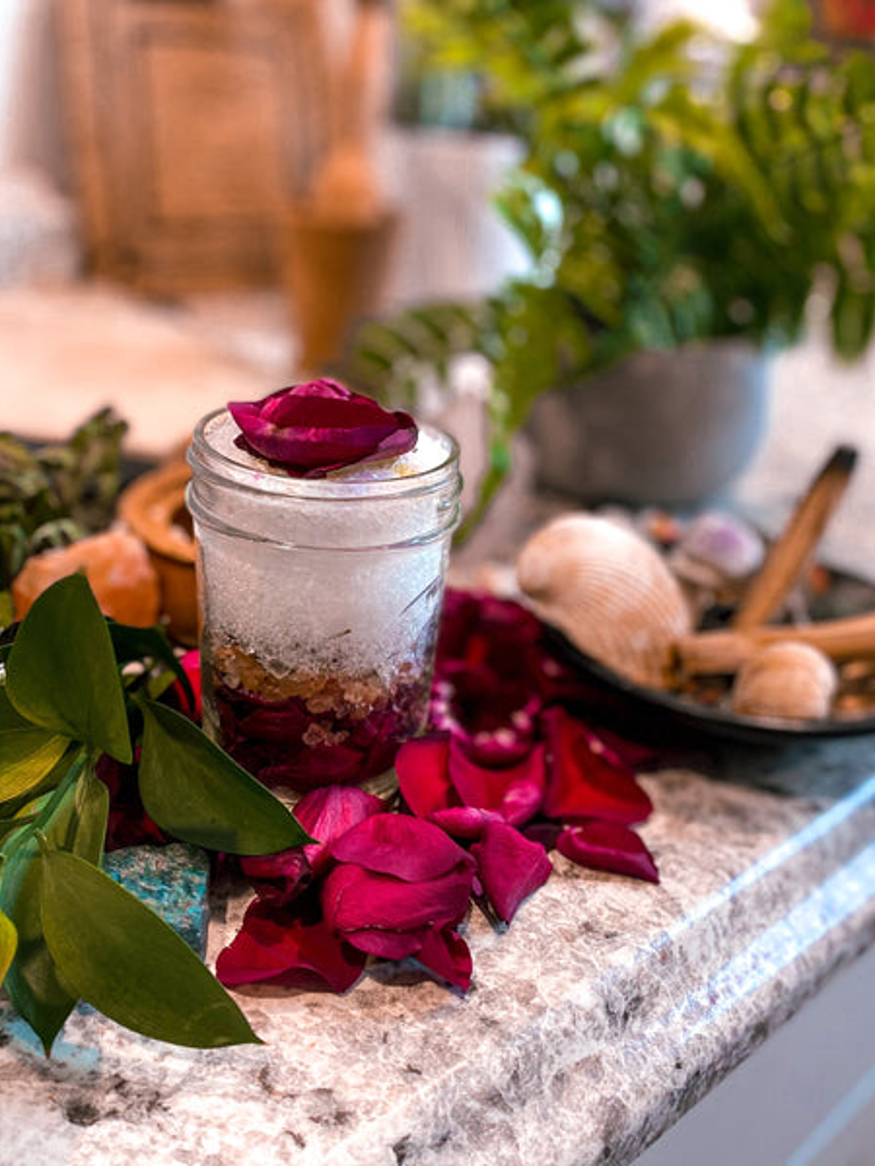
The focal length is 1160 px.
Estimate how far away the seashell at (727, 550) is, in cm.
59.2
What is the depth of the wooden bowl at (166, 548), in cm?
50.9
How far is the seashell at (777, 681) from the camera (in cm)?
49.7
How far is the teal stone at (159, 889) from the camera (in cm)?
38.0
